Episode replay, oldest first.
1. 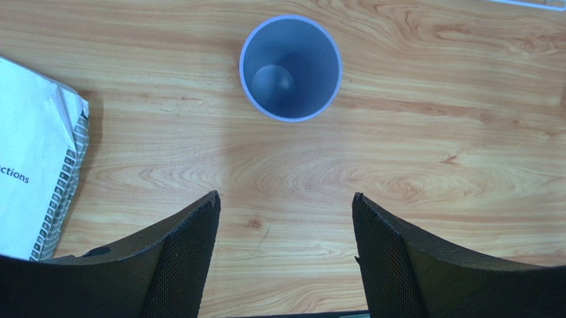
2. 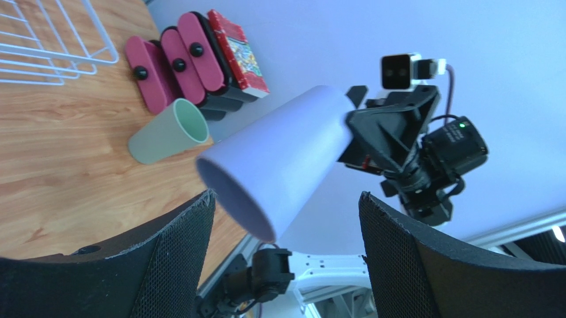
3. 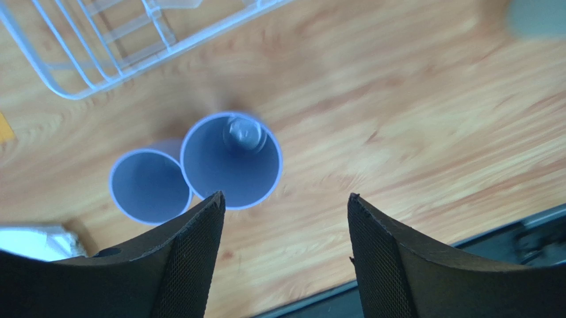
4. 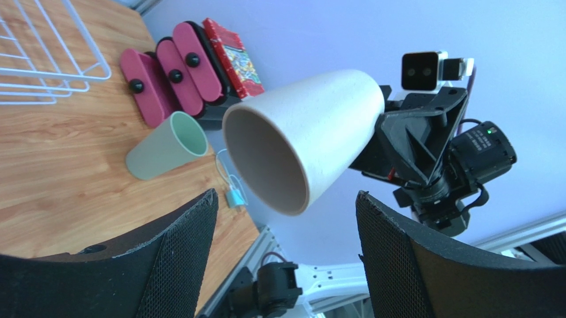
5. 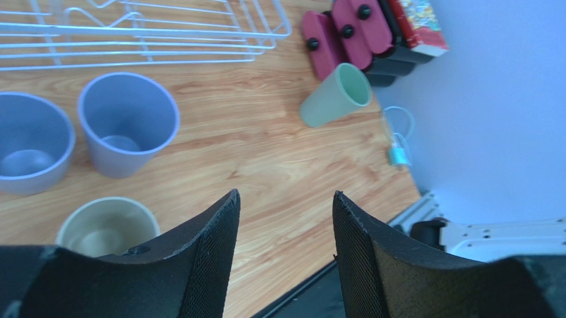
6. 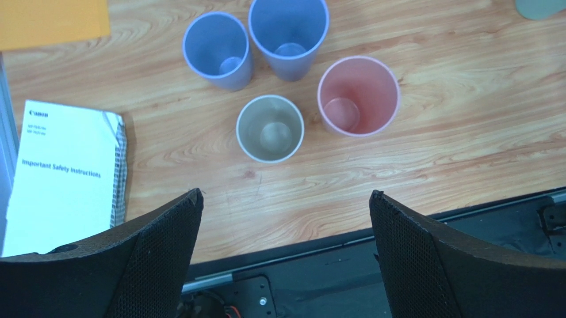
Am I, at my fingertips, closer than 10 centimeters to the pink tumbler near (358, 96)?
No.
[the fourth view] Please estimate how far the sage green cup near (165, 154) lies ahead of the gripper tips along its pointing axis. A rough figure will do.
23 centimeters.
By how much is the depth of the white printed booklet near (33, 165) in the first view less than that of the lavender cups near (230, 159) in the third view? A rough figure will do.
9 centimeters.
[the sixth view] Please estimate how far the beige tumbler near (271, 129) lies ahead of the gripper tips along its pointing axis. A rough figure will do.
24 centimeters.
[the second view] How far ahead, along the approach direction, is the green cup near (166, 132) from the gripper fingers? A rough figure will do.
27 centimeters.
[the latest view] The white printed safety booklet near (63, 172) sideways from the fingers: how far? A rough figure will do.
Left: 34 centimeters.
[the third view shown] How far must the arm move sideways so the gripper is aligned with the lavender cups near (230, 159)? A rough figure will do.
Left: 7 centimeters.
